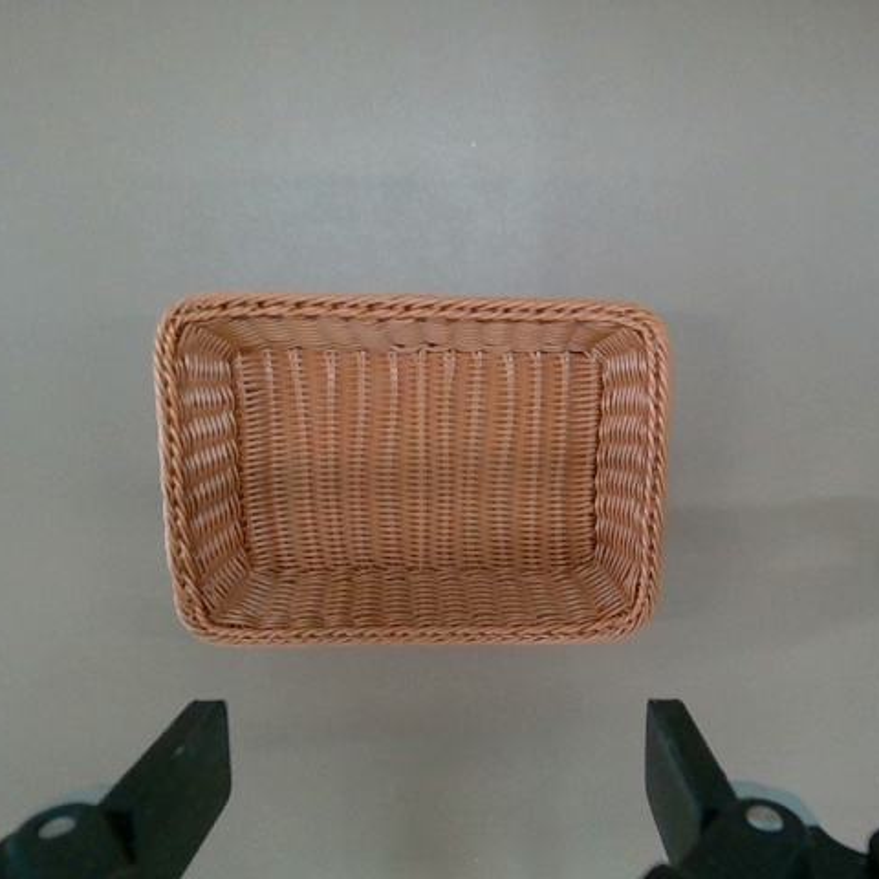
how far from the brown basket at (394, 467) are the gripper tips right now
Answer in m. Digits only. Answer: 0.385
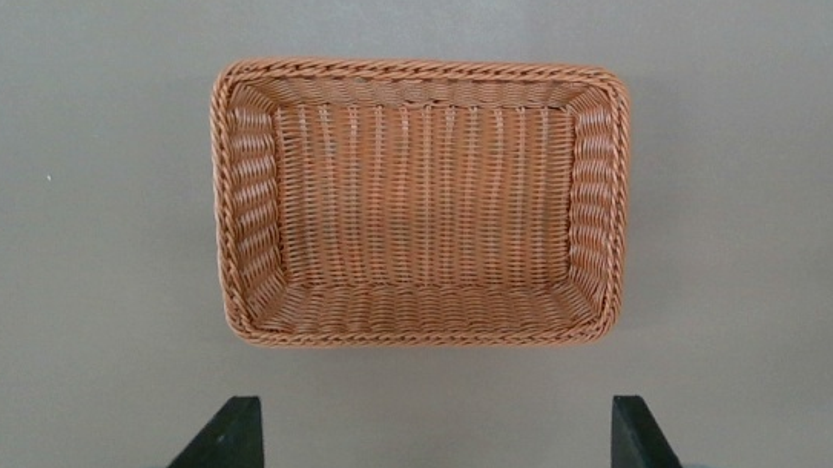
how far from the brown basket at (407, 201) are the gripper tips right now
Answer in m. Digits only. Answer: 0.396
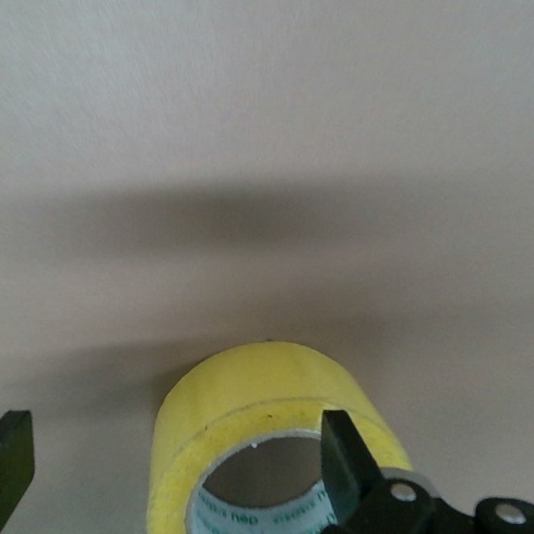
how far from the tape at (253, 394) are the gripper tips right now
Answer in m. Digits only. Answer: 0.036
